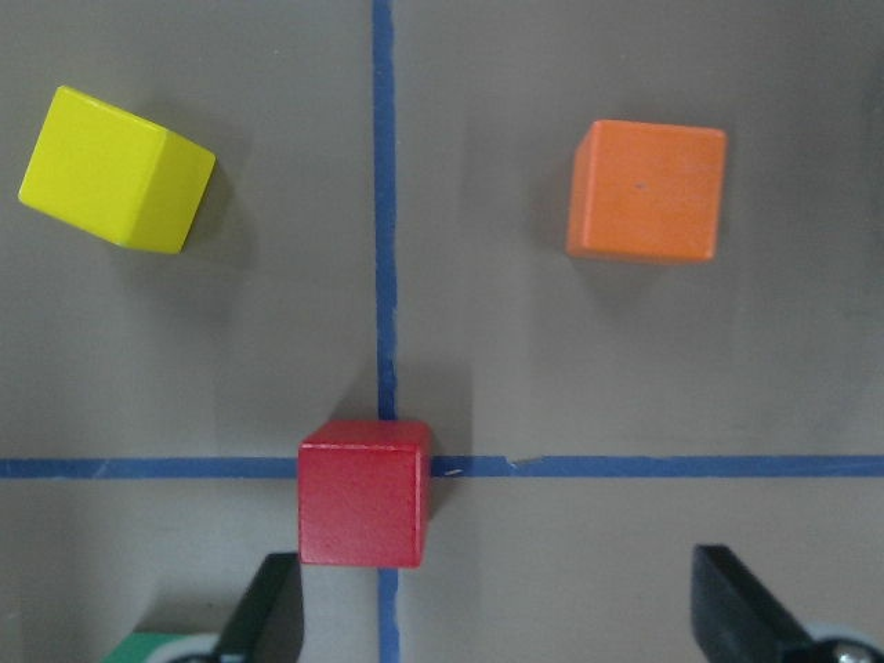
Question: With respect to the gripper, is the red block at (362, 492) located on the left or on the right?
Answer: left

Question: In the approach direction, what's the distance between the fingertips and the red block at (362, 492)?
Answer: ~8.8 cm

